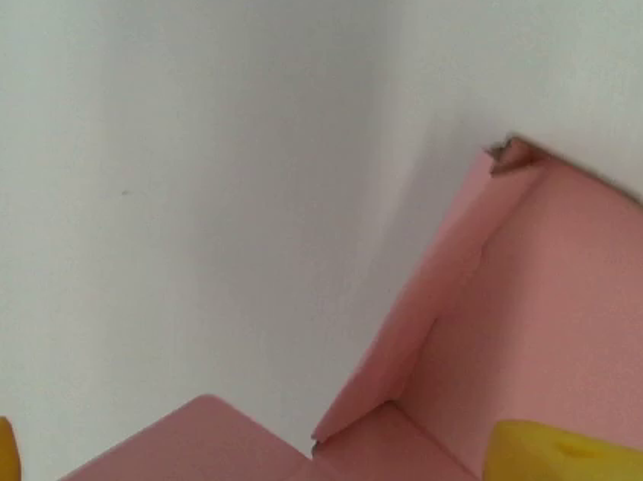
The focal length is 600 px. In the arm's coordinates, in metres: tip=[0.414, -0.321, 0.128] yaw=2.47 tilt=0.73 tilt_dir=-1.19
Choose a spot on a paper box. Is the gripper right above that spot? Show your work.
Paper box: pixel (578, 320)
Going straight down, the gripper lands at: (490, 306)
Gap right in the picture: about 0.024 m
Gap up in the picture: about 0.000 m
Picture right, in the arm's axes = (cos(yaw), sin(yaw)) = (cos(2.47), sin(2.47)) = (-0.783, 0.622)
Picture up, in the arm's axes = (-sin(yaw), cos(yaw)) = (-0.622, -0.783)
Move = gap right * picture right + gap up * picture up = 0.024 * (-0.783, 0.622) + 0.000 * (-0.622, -0.783) = (-0.019, 0.015) m
New position = tip + move = (0.414, -0.321) + (-0.019, 0.015) = (0.395, -0.306) m
Distance to move = sqrt((-0.019)^2 + 0.015^2) = 0.024 m
Lined up (within 0.02 m)? 0.024 >= 0.02, so no
